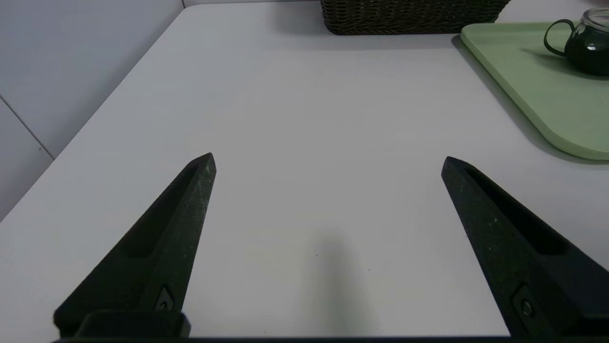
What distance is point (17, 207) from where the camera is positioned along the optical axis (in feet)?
0.76

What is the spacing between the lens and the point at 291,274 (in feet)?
0.61

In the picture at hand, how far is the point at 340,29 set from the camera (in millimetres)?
427

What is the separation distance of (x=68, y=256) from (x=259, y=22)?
41.9 cm

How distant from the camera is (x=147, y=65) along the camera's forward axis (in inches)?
15.40

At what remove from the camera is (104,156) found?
269 millimetres

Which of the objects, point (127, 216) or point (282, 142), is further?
point (282, 142)

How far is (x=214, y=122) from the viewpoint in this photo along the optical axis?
0.982ft

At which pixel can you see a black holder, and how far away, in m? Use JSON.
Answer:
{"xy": [587, 43], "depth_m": 0.321}

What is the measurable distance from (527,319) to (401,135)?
0.701ft

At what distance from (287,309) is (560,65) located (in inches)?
16.09

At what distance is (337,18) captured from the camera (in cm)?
41.3

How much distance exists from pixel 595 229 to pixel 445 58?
25.4 centimetres

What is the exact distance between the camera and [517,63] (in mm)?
359

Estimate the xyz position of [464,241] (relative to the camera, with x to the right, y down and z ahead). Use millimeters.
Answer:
(104, 44, 198)

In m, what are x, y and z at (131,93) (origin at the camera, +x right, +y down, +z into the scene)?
(-0.196, -0.090, 0.344)

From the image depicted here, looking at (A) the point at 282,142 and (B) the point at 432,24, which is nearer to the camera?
(A) the point at 282,142

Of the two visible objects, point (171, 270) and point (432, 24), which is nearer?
point (171, 270)
